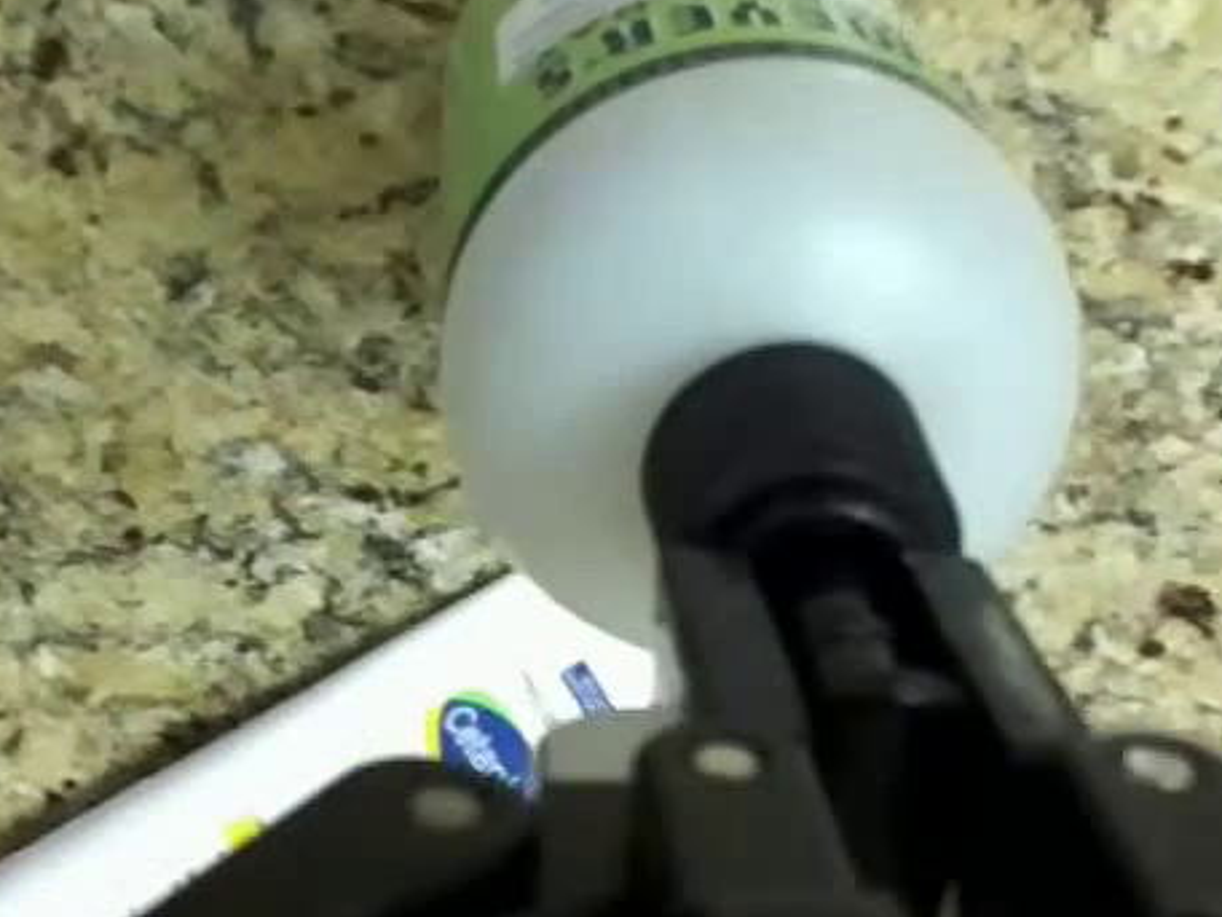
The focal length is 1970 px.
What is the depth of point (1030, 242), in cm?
19.6
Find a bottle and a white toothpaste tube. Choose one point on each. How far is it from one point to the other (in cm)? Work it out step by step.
Bottle: pixel (722, 178), depth ≈ 18.9 cm
White toothpaste tube: pixel (497, 668), depth ≈ 35.9 cm
Difference in the image plane ≈ 6.8 cm
Depth difference = 35.9 - 18.9 = 17.0 cm
Straight-line distance = sqrt(difference in the image plane^2 + depth difference^2) = sqrt(6.8^2 + 17.0^2) = 18.3 cm
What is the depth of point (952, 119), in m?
0.200
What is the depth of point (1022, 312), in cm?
19.4
